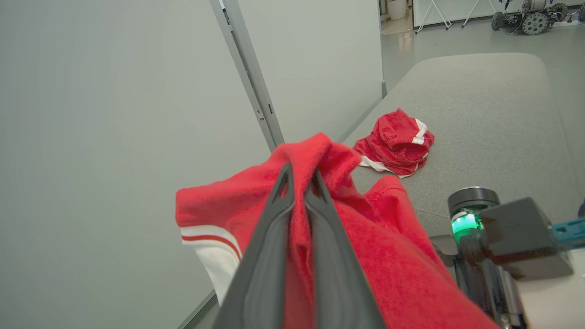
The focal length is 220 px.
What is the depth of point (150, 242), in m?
0.55
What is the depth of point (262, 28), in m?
0.70
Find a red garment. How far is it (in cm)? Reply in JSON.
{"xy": [393, 150], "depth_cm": 51.2}
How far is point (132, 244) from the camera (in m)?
0.52
